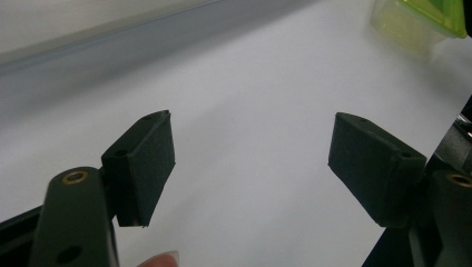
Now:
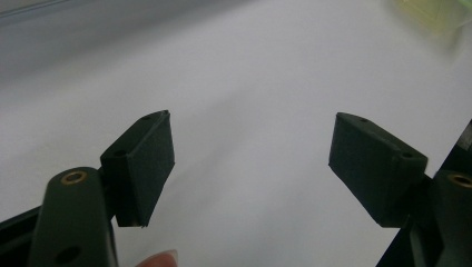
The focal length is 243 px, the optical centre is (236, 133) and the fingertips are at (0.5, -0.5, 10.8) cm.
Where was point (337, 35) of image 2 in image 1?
[319, 53]
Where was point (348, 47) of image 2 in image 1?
[330, 64]
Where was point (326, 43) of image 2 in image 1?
[309, 61]
